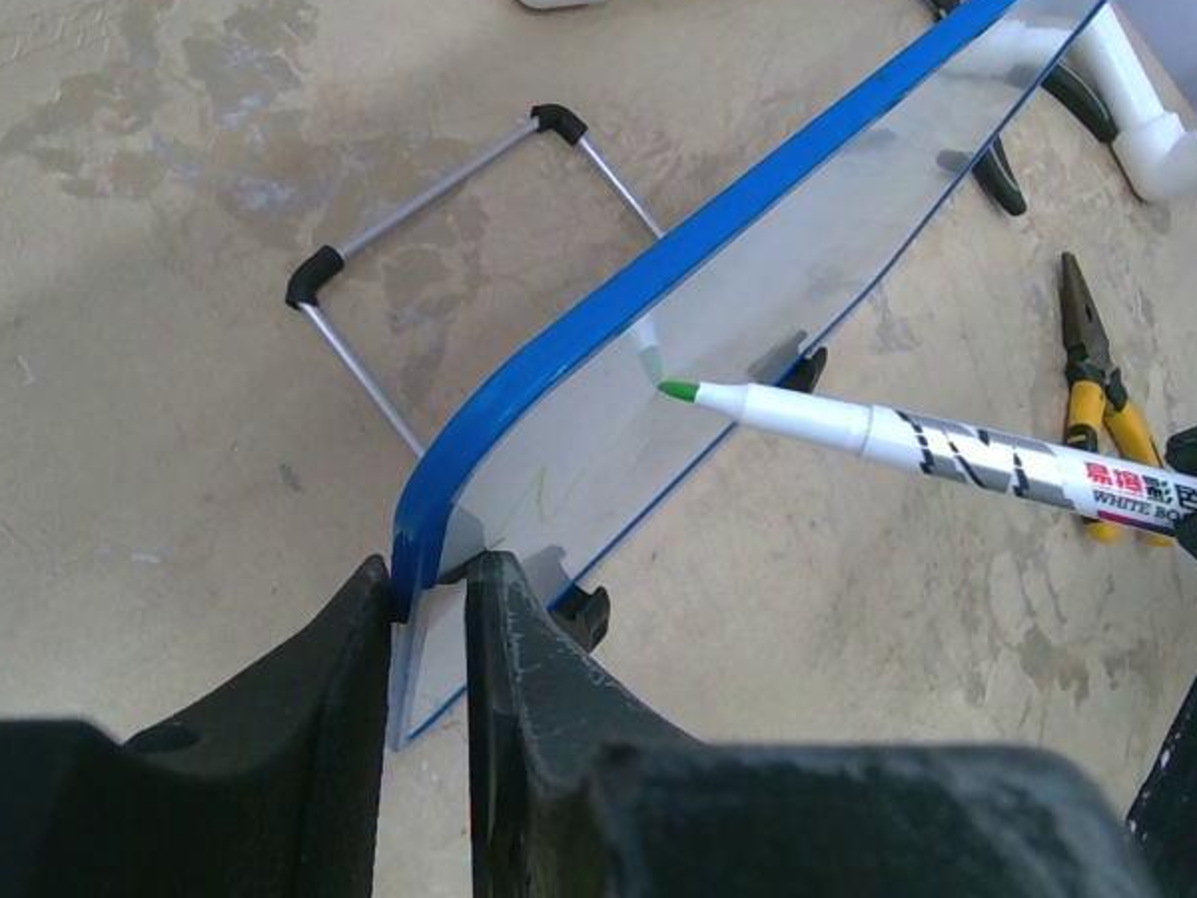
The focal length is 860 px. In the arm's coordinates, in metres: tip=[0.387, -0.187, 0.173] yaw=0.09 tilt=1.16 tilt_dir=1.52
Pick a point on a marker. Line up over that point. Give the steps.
Marker: at (1114, 489)
Going straight down, the gripper lands at: (443, 567)
Offset right in the picture: about 0.094 m
Offset up in the picture: about 0.010 m
Picture right, in the arm's axes = (cos(yaw), sin(yaw)) = (cos(0.09), sin(0.09)) = (0.996, 0.090)
Picture up, in the arm's axes = (-sin(yaw), cos(yaw)) = (-0.090, 0.996)
Move = offset right * picture right + offset up * picture up = 0.094 * (0.996, 0.090) + 0.010 * (-0.090, 0.996) = (0.093, 0.018) m
Goal = tip + move = (0.387, -0.187) + (0.093, 0.018) = (0.480, -0.169) m
Distance to move = sqrt(0.093^2 + 0.018^2) = 0.095 m
Lined up to begin with (within 0.02 m)? 0.095 >= 0.02, so no
